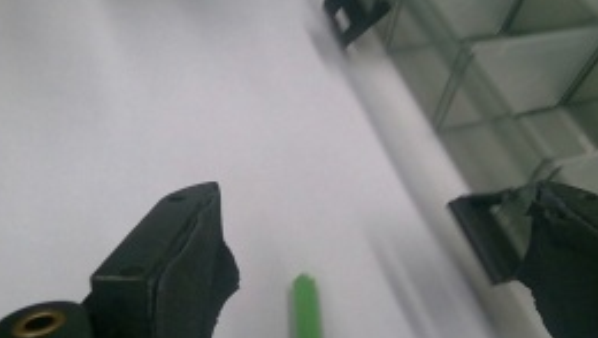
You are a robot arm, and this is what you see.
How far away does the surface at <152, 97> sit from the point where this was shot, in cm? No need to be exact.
about 20 centimeters
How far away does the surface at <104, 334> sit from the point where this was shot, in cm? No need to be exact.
about 7 centimeters
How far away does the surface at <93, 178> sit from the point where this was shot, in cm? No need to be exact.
about 17 centimeters
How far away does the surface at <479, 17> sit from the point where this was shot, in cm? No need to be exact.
about 22 centimeters
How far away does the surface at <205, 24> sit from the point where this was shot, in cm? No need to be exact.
about 22 centimeters
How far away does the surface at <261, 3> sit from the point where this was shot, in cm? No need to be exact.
about 24 centimeters
